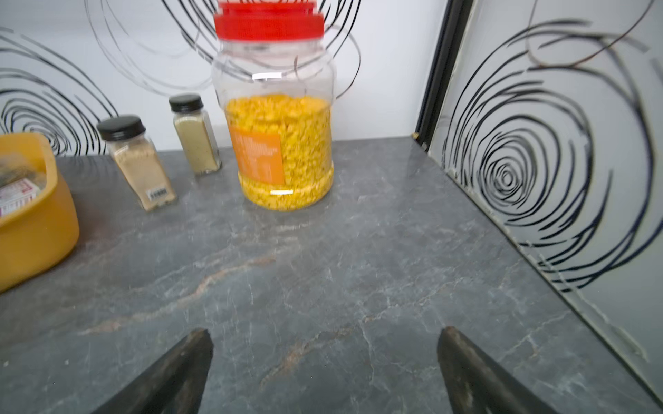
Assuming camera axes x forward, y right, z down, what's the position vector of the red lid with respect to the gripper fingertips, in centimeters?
[10.2, -6.8, -19.7]

